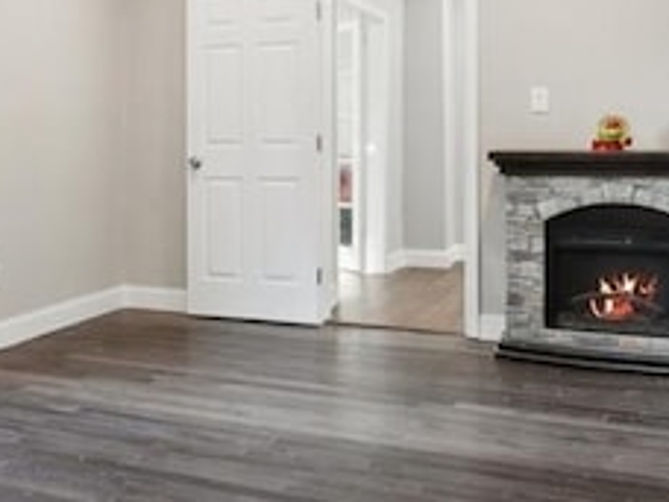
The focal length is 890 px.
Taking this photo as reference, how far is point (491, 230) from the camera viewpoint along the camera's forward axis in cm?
525

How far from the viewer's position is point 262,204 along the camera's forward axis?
18.4 feet

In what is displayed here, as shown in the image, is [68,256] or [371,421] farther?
[68,256]

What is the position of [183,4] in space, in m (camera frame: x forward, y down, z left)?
(5.67, -1.64, 1.01)

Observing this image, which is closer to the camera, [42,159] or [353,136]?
[42,159]

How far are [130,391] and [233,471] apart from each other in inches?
41.6

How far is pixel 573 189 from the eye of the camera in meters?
4.83

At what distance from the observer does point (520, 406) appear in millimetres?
4062

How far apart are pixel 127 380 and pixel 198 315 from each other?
5.11 feet

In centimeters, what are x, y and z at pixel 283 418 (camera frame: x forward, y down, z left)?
(378, 68, 23)

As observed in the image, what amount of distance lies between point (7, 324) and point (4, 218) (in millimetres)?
590

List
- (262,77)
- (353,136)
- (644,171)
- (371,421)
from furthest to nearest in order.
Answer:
(353,136) > (262,77) > (644,171) > (371,421)

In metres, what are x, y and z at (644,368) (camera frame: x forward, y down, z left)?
(4.70, 0.55, -1.48)

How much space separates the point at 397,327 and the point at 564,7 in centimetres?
211

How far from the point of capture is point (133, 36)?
582 cm

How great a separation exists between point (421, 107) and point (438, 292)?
6.55 ft

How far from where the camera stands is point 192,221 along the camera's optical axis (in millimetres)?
5762

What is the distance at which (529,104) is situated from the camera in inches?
203

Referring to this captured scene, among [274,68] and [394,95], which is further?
[394,95]

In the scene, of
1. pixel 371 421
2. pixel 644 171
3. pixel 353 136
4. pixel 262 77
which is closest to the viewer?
pixel 371 421

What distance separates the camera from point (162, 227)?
5908 millimetres

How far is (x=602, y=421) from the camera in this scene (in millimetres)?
3905

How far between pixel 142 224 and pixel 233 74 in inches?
47.9
